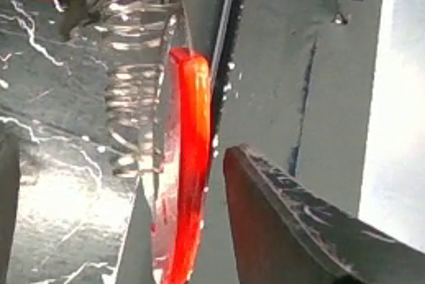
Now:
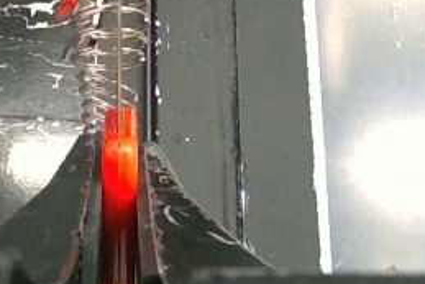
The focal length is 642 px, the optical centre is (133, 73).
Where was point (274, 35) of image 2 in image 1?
[341, 114]
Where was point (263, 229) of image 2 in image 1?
out of view
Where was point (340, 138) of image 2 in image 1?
hidden
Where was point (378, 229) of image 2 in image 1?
out of view
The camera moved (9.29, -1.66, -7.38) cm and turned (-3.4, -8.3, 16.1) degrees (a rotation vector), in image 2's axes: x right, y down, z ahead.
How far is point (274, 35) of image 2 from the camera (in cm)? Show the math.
Same point in image 1: (341, 114)
Lens distortion: small
Without the rotation = (341, 114) rotated by (3.4, 8.3, -16.1) degrees = (447, 1)
Disparity in x = 447 - 274 = 173 px
Pixels from centre = 447 - 133 = 314 px
Depth = (focal length * move right - pixels from centre * move ahead) / disparity = (642 * 9.29 - 314 * (-7.38)) / 173 = (5964.18 - (-2317.32)) / 173 = 8281.5 / 173 = 47.9 cm
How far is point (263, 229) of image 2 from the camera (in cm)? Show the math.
Same point in image 1: out of view, so can't triangulate
Estimated depth: about 44.2 cm
